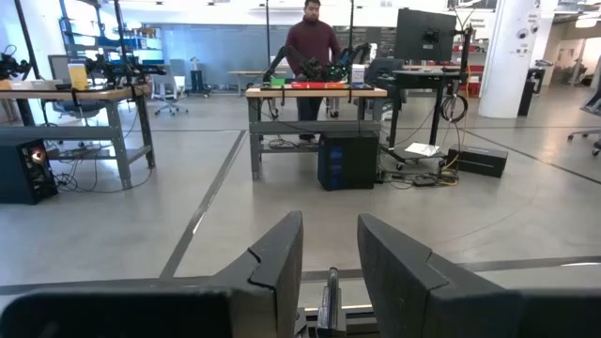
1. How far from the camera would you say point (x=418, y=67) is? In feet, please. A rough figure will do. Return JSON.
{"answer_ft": 10}
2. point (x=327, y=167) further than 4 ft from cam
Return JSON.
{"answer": true}
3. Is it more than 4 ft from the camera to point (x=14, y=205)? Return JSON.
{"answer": true}
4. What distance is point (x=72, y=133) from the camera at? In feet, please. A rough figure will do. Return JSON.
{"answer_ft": 7}
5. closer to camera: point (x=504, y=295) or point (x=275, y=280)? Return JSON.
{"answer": "point (x=504, y=295)"}
